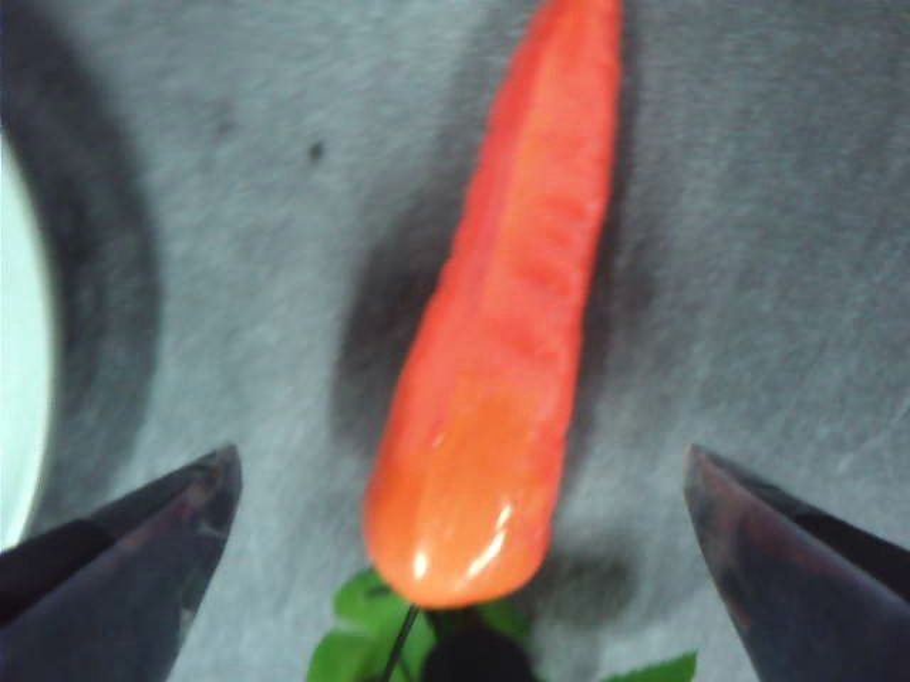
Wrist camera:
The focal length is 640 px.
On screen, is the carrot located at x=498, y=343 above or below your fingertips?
Above
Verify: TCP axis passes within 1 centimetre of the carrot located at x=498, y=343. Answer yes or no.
No
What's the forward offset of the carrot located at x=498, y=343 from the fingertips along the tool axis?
About 0.6 centimetres
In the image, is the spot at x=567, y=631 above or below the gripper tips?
Below
